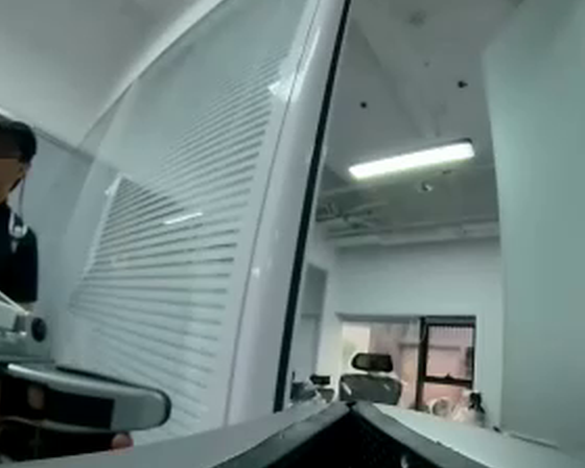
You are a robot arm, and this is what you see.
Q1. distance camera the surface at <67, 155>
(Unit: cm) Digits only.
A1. 194.9

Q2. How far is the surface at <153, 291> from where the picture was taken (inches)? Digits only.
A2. 21.7

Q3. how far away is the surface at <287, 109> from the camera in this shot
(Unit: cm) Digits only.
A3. 46.5

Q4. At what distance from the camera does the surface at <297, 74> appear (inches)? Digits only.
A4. 19.2

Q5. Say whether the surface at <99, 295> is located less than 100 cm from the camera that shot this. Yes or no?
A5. Yes

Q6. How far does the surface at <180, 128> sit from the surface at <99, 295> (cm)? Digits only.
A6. 45.9

